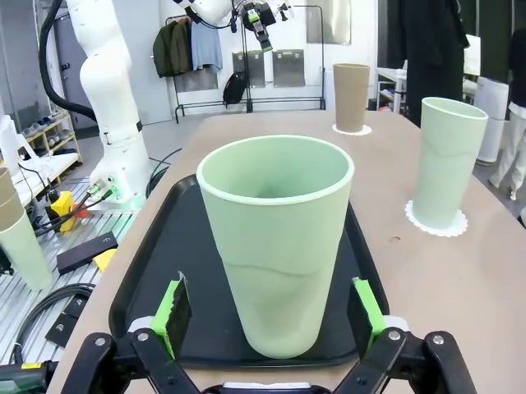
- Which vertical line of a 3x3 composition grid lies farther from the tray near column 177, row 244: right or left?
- right
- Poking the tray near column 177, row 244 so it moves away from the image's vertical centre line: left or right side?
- right
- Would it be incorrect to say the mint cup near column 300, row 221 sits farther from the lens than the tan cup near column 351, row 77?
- yes
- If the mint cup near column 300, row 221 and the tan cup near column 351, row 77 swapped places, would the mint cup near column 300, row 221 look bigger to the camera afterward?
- no
